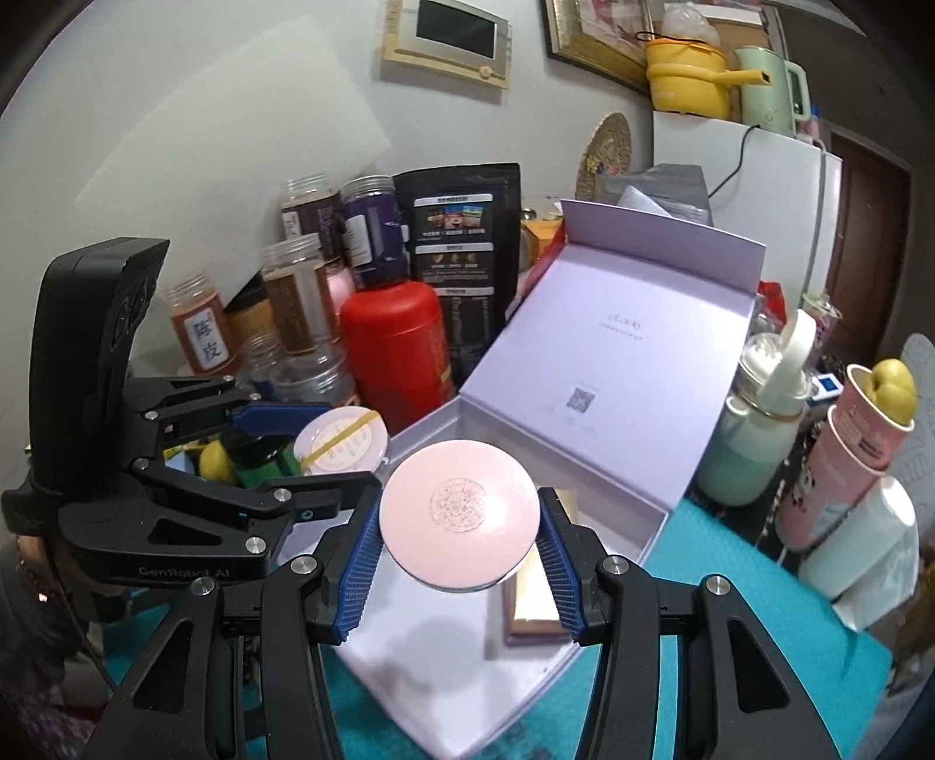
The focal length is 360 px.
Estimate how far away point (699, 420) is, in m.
0.233
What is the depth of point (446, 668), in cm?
19.7
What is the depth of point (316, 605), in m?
0.067
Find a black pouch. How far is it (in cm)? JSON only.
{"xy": [459, 212], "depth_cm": 34.7}
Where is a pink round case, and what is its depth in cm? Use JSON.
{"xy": [459, 507], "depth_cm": 10.4}
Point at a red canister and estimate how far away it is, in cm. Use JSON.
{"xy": [391, 328], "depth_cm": 31.0}
